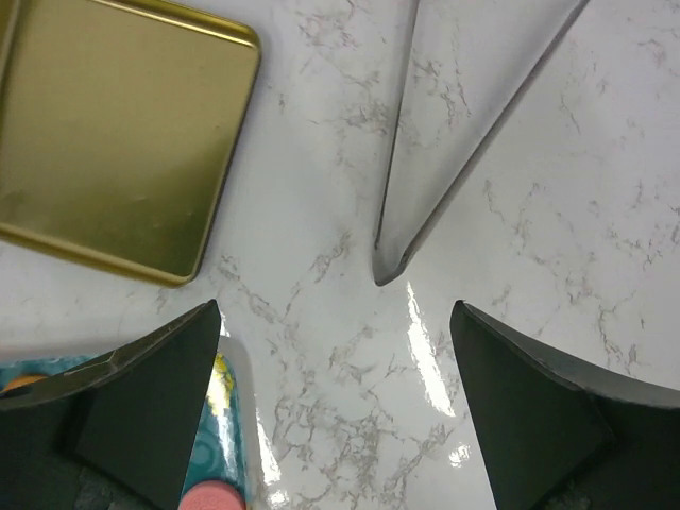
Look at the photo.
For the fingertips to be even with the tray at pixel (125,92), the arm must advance 182 mm.
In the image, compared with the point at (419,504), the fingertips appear higher.
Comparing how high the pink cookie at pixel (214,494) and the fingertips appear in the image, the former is lower.
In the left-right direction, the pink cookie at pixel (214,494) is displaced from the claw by 79 mm left.
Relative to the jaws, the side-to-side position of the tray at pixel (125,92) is 139 mm left.
